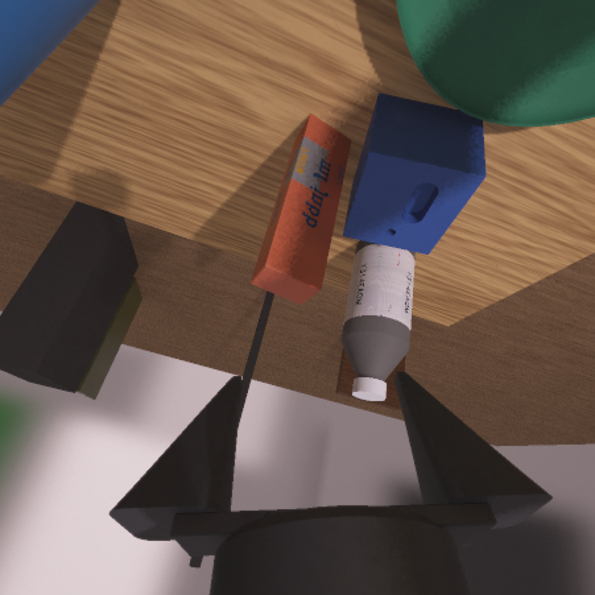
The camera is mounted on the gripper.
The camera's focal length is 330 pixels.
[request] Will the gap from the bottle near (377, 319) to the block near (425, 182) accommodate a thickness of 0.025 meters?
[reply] Yes.
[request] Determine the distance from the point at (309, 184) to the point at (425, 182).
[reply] 0.075 meters.
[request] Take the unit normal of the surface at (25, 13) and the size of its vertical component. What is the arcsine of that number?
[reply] 0°.
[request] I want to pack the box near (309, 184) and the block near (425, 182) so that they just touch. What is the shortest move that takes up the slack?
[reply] 0.010 meters.
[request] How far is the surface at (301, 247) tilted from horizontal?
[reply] 90°.
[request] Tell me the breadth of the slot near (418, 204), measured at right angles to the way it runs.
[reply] 0.016 meters.
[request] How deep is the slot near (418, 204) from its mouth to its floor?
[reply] 0.011 meters.
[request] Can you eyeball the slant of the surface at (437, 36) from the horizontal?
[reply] 28°.
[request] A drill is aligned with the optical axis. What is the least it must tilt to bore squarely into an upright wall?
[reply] 28°.
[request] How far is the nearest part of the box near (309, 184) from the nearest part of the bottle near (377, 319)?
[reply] 0.092 meters.
